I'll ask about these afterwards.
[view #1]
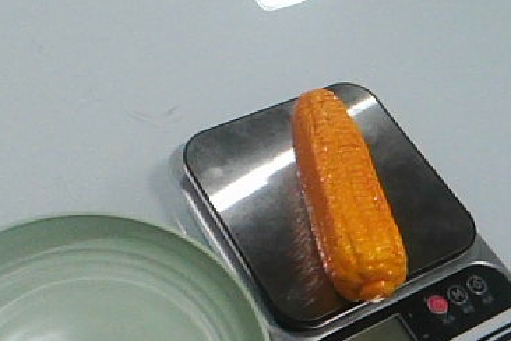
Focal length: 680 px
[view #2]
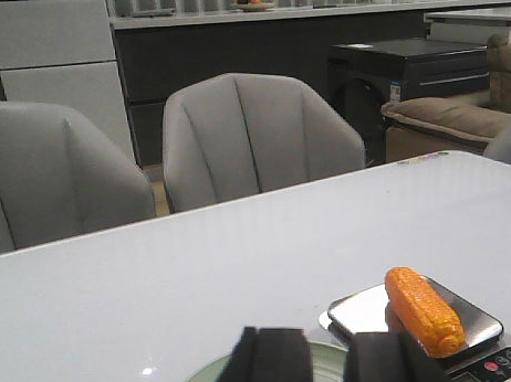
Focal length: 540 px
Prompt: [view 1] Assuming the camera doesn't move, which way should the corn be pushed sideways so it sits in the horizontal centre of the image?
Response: left

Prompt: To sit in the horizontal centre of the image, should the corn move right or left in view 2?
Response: left

